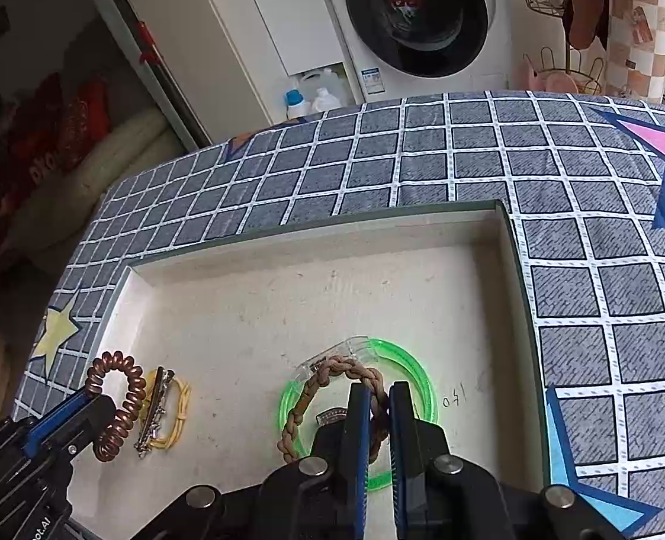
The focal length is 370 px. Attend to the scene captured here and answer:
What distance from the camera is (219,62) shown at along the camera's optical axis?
37.60 inches

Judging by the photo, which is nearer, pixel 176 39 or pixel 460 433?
pixel 460 433

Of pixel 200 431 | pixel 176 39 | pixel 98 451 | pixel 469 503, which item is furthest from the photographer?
pixel 176 39

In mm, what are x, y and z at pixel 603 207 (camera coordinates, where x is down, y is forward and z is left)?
(-47, 193, -179)

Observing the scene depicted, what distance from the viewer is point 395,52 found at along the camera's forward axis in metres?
1.089

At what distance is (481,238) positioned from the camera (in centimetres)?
20.1

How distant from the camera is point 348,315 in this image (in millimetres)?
209

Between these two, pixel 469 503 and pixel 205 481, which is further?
pixel 205 481

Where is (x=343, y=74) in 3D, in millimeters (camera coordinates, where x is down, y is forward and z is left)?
(-769, 1284, -24)

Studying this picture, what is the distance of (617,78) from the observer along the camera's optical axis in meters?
0.611

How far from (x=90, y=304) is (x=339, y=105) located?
1.246m

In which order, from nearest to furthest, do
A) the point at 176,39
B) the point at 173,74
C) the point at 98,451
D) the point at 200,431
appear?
the point at 98,451
the point at 200,431
the point at 176,39
the point at 173,74

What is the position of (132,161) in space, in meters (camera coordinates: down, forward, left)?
(-0.378, 1.071, 0.685)

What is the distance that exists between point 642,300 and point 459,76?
1248mm

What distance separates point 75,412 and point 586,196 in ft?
1.137

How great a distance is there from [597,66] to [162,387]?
1.447m

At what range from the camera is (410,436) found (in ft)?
0.268

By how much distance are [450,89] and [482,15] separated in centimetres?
40.7

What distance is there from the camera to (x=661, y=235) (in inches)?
6.45

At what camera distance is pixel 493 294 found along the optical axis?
18.4 centimetres

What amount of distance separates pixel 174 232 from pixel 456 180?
268mm

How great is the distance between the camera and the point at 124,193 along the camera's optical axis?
0.472 meters
